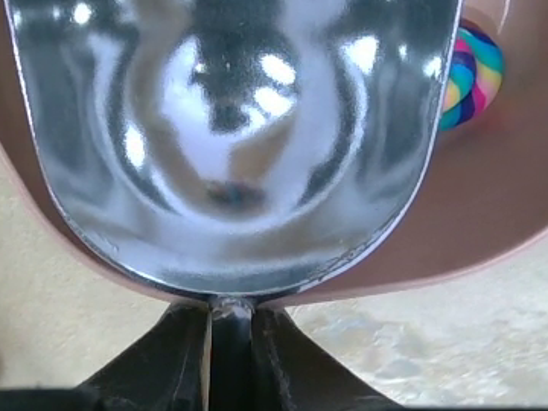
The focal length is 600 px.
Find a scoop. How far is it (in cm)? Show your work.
Location: (233, 6)
Opposite edges: (22, 81), (443, 81)
Size in the image = 443 − 22 = 421 px
Real size ≈ 6.8 cm
Depth = focal length × real size ÷ size in the image = 600 × 6.8 ÷ 421 = 9.7 cm
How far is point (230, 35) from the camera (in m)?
0.093
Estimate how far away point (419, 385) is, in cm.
21.3
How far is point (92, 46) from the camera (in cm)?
9.3
